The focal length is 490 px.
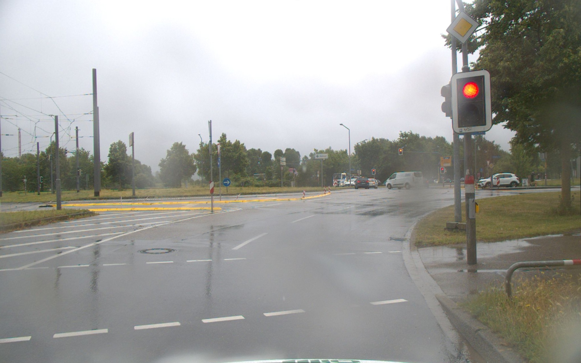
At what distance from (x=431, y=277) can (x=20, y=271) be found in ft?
21.5

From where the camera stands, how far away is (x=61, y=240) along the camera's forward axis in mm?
11478

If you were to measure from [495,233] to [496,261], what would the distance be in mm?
3653

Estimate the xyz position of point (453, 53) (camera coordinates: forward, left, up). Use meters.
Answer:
(8.56, -2.76, 2.09)

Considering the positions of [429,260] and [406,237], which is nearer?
[429,260]

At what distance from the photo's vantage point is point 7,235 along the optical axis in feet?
41.9

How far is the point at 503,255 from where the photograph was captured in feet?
29.9

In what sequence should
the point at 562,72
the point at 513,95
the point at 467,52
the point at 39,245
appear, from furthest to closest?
the point at 513,95, the point at 562,72, the point at 39,245, the point at 467,52

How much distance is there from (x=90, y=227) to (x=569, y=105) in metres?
16.3

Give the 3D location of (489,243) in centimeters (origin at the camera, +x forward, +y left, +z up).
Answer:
(1133, -451, -143)

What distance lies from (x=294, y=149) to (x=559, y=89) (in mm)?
32417

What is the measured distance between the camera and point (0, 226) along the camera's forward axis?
13230 millimetres

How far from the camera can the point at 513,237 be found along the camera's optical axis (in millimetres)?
11718

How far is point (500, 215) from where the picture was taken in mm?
17164

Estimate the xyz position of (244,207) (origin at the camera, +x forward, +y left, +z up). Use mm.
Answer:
(23022, 2393, -1285)

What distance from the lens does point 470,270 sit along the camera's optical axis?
7.99 m

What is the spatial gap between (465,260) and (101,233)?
370 inches

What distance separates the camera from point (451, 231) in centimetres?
1240

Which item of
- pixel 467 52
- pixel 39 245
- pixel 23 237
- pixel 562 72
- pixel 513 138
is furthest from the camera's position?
pixel 513 138

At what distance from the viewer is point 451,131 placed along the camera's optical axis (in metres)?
8.70

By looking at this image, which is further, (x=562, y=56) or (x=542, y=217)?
(x=542, y=217)

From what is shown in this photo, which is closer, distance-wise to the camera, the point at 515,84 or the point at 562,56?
the point at 562,56

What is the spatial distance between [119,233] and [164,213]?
21.9ft
